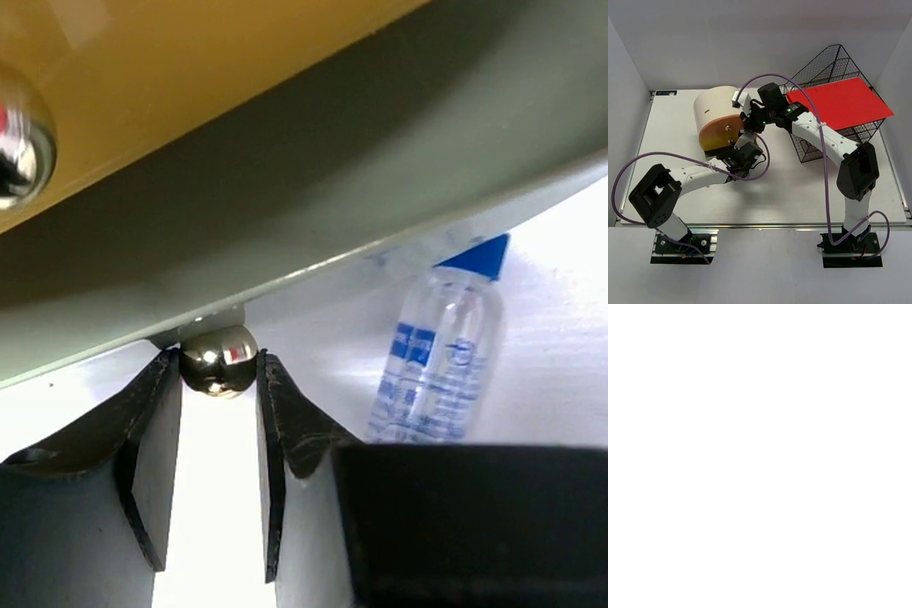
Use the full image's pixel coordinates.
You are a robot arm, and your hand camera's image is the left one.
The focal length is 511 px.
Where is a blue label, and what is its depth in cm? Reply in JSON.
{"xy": [440, 355], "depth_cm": 19.1}
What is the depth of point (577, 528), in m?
0.030
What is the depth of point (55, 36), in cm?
8.1
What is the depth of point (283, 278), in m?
0.117
